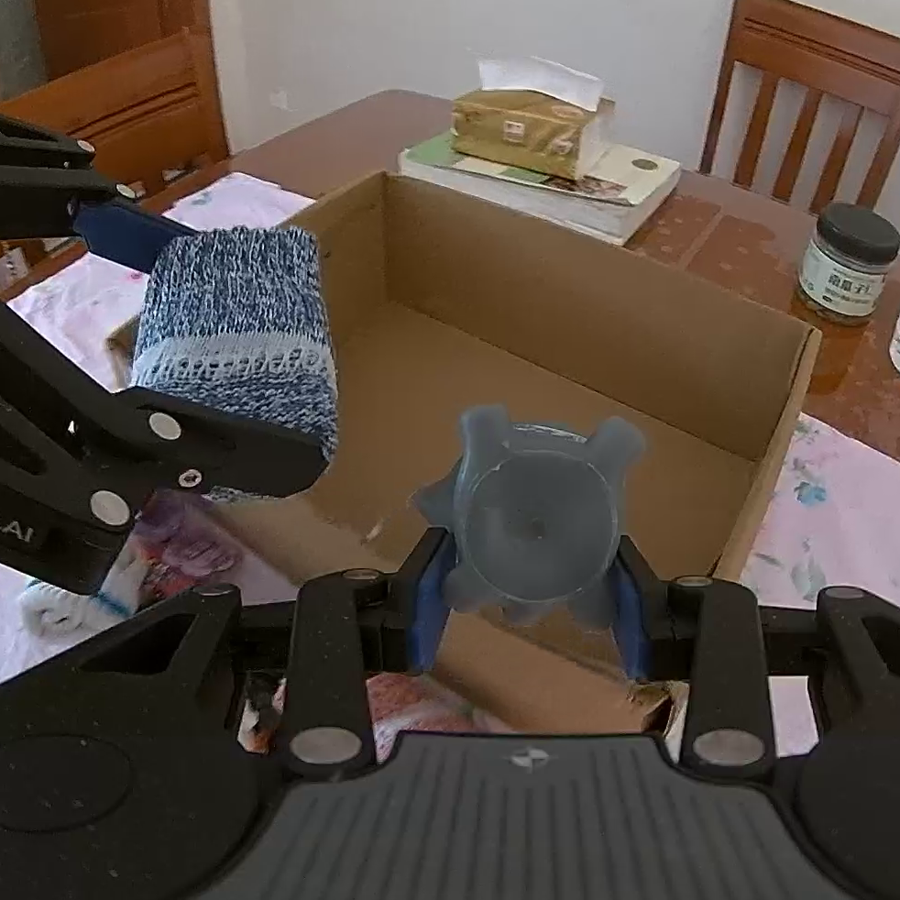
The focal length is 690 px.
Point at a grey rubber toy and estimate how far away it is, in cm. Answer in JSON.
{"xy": [530, 504], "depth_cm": 12.4}
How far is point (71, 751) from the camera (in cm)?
4.7
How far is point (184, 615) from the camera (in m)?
0.080
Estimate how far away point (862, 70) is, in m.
1.001
